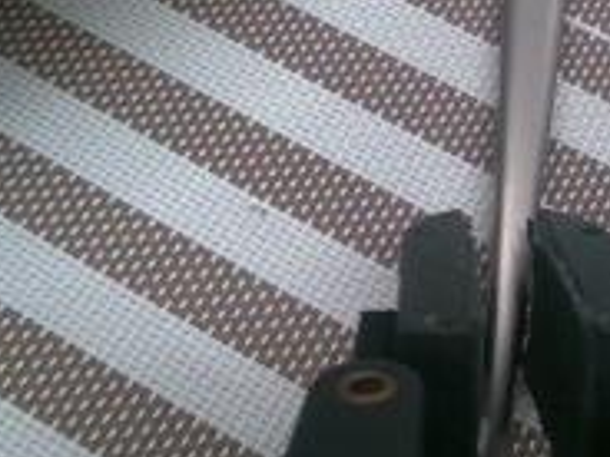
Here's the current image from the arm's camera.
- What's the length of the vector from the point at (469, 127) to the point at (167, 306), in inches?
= 2.2
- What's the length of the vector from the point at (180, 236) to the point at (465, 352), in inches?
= 2.4
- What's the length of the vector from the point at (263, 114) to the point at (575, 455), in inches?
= 3.1
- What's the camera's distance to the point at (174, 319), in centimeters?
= 11.7
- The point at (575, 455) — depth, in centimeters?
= 7.1
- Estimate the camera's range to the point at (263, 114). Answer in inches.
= 5.0
